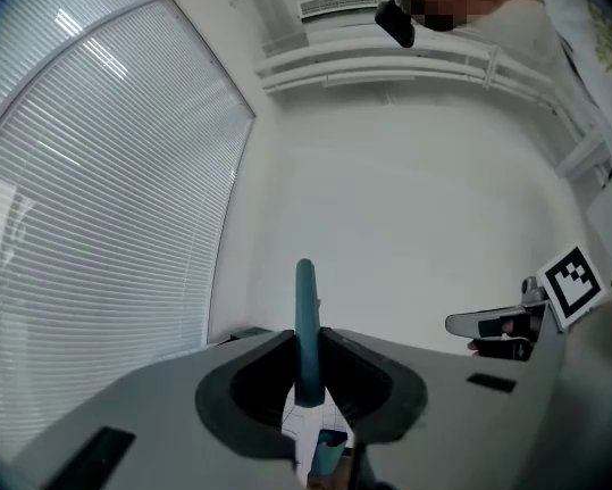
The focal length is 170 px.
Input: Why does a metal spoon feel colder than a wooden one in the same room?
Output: Metal conducts heat away from your hand faster than wood does.
Input: Which one is deeper in the image, the surface at (287, 190) or the point at (303, 324)?
Output: The surface at (287, 190)
Input: i need the depth for the surface at (269, 101)
Roughly is fine. Spell it out.
Output: One hundred twenty-six centimetres
Input: Please compute the straight-line distance between the surface at (237, 164) and the point at (303, 324). Roughly is fine. Spell it out.
Output: One hundred fourteen centimetres
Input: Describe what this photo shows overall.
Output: A wide-angle view from a gripper shows its dark jaws around a long teal object, with a plain white surface behind. Slatted blinds cover the left side, and pale pipes or rails run along the top. On the right, part of another gripper-like device with a square black-and-white marker can be seen.
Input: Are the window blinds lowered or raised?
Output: The blinds are lowered.
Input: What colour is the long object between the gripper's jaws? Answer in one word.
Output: Teal
